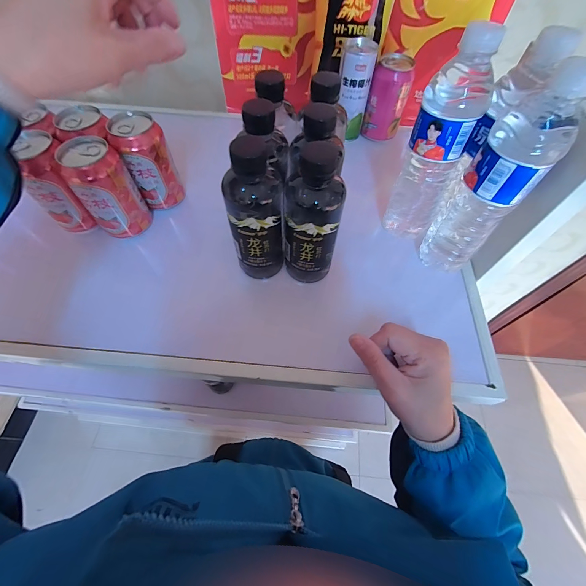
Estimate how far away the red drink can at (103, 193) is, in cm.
36.4
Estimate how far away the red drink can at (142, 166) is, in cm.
39.1
